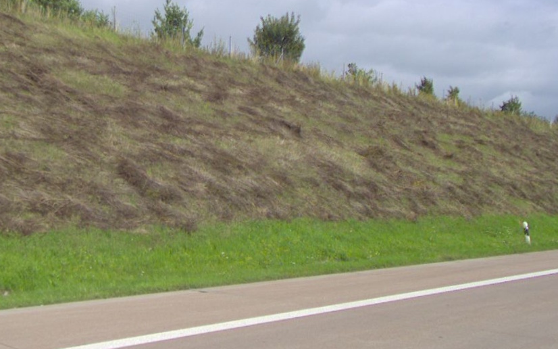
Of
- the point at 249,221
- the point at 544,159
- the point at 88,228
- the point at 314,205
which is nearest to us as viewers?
the point at 88,228

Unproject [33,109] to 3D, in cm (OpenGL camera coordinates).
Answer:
(-768, 199, -2016)

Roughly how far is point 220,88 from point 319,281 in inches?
743

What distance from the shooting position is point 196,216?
64.0ft

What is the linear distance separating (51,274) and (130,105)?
502 inches

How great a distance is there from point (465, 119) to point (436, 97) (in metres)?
3.32

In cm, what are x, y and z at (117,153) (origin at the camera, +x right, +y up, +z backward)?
(-500, 64, -2034)

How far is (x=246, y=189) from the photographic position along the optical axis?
22.9 m

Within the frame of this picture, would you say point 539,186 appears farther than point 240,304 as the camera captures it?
Yes

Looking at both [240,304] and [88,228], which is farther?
[88,228]

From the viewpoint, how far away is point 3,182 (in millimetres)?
15754

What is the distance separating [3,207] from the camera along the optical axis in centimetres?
1480

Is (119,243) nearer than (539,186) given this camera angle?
Yes

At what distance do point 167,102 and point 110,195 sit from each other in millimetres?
9644

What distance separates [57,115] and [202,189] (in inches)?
203

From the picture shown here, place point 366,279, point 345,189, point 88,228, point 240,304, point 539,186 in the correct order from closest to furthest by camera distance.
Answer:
point 240,304 → point 366,279 → point 88,228 → point 345,189 → point 539,186

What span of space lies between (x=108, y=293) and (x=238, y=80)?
984 inches

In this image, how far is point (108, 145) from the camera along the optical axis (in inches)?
813

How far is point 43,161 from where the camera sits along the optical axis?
58.1 ft

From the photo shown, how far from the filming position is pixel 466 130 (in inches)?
2015

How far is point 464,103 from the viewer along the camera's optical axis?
62543mm

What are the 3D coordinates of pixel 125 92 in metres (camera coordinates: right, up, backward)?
(-5.91, 3.05, -25.53)

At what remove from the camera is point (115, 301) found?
9.66 m
